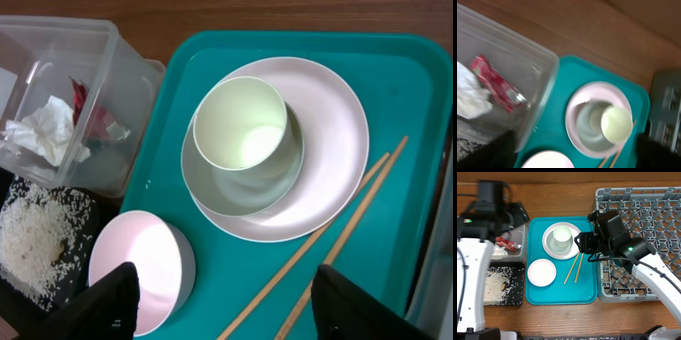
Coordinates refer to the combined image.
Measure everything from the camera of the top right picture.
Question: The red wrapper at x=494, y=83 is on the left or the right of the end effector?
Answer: left

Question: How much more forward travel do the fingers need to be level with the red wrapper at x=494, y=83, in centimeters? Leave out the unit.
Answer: 21.0

